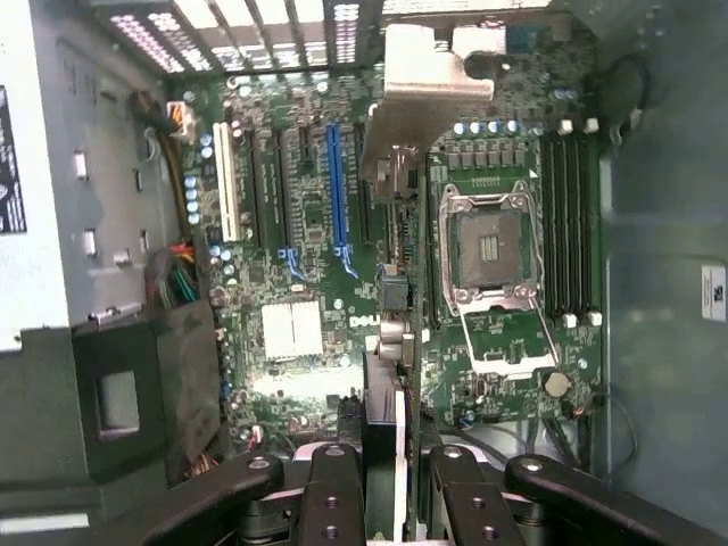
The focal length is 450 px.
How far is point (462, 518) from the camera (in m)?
0.078
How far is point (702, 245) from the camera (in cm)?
25.2
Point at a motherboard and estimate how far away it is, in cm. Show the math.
Location: (314, 261)
Opposite edges: (210, 263), (597, 214)
Span in pixels = sqrt((597 - 210)^2 + (263 - 214)^2) = 390 px
Physical span ≈ 30.3 cm
Depth = focal length * physical span / span in pixels = 450 * 30.3 / 390 = 35.0 cm
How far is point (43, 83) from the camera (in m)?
0.197
